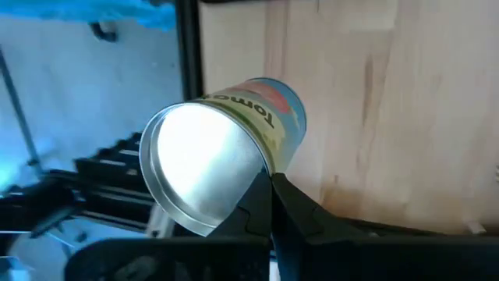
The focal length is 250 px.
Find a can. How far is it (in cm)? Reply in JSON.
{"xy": [228, 135], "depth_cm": 11.9}
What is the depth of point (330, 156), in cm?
27.9
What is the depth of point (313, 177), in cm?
29.4
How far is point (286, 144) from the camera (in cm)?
12.0
